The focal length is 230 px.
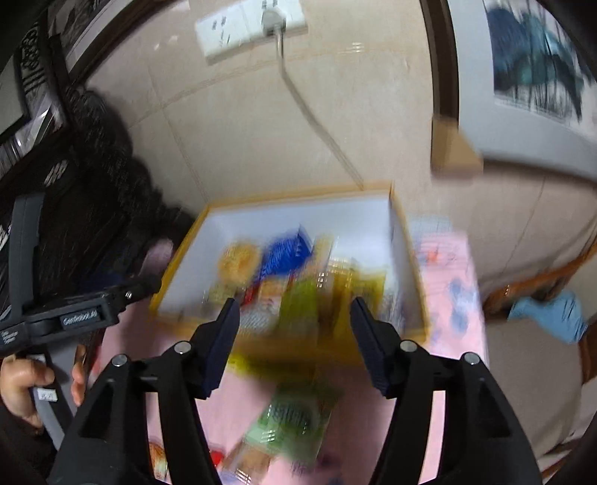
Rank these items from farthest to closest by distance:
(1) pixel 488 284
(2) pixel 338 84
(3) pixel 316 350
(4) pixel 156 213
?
(1) pixel 488 284, (4) pixel 156 213, (2) pixel 338 84, (3) pixel 316 350

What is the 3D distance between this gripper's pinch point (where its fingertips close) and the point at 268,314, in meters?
0.197

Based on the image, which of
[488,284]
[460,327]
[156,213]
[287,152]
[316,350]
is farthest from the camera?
[488,284]

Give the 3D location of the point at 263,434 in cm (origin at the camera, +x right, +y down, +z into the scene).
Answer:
(-3.8, 21.8, 19.3)

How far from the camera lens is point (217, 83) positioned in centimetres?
29.7

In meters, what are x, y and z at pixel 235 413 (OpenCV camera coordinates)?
(-0.083, 0.230, 0.240)

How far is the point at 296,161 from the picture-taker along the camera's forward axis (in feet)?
1.279

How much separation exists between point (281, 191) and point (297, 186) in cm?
3.6

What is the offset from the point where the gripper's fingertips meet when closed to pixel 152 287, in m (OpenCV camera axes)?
(-0.117, -0.001, 0.028)

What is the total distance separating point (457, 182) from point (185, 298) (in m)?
0.517

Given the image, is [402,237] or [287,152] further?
[287,152]

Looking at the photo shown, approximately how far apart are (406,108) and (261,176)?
0.290 meters

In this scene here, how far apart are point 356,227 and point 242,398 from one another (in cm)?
31.7

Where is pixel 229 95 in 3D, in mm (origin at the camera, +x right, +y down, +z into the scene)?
(-111, -248, 312)

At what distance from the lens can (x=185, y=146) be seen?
39.5 centimetres

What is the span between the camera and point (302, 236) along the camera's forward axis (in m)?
0.382

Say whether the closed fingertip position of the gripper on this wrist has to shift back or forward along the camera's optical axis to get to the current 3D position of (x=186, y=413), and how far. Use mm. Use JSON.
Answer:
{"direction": "back", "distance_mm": 84}

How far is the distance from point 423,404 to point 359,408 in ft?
0.774

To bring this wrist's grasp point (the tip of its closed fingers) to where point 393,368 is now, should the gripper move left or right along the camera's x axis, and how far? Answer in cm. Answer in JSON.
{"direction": "right", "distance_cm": 3.4}

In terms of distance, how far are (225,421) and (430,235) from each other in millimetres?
461

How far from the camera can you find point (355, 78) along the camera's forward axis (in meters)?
0.265

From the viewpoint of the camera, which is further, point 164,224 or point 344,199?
point 164,224

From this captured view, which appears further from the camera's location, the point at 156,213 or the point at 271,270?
the point at 156,213

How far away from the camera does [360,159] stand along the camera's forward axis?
0.362 metres

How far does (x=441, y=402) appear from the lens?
0.189 metres

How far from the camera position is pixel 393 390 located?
6.2cm

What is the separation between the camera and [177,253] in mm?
321
